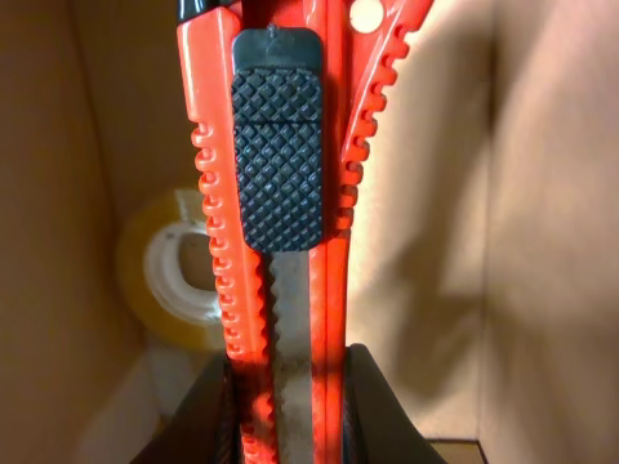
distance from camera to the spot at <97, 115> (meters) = 0.142
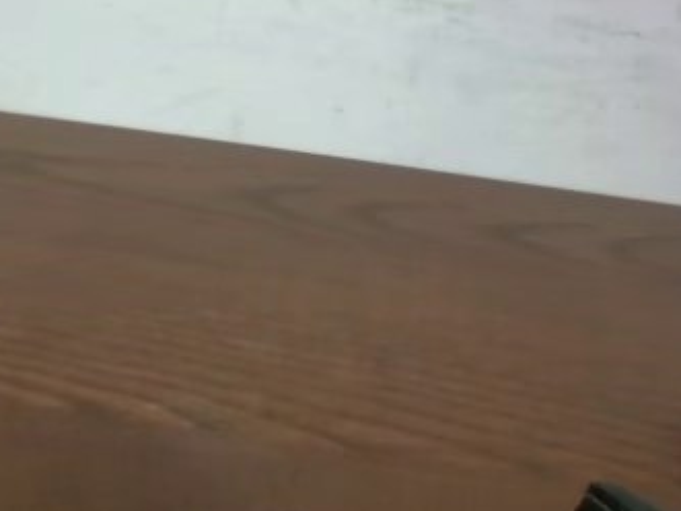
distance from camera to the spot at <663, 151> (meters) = 0.614
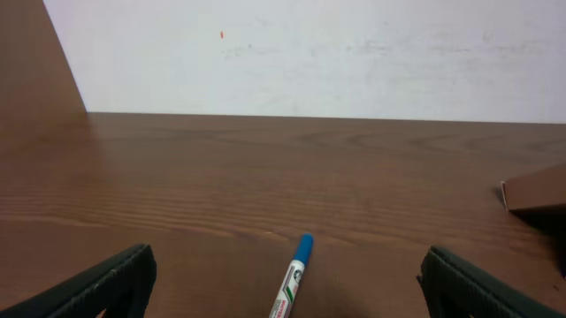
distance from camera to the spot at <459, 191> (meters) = 0.391
